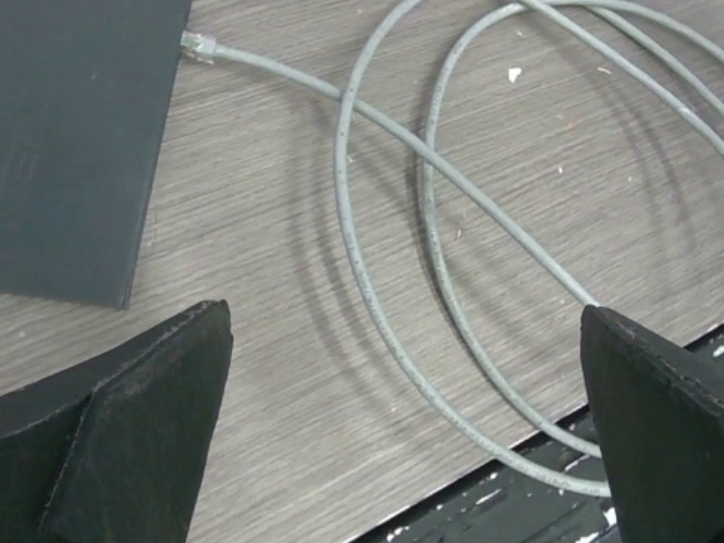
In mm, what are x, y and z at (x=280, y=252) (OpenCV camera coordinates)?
(-39, -10, 323)

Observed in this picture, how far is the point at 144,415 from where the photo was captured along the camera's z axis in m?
0.107

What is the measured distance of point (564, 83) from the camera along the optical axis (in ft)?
1.244

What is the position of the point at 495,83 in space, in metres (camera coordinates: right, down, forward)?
(0.078, -0.110, 0.366)

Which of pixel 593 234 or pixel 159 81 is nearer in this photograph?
pixel 159 81

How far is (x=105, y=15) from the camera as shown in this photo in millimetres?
291

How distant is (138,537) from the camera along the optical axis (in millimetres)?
106

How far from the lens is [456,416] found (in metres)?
0.304

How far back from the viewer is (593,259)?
36.9 cm

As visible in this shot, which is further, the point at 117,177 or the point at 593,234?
the point at 593,234

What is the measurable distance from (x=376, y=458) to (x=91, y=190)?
0.180 m

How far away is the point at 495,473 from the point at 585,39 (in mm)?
259

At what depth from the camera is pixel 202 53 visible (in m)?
0.309

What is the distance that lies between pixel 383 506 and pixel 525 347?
112 mm

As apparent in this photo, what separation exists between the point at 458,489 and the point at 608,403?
22.6 cm

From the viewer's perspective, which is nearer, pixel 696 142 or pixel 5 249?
pixel 5 249

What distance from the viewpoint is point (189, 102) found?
0.320 m
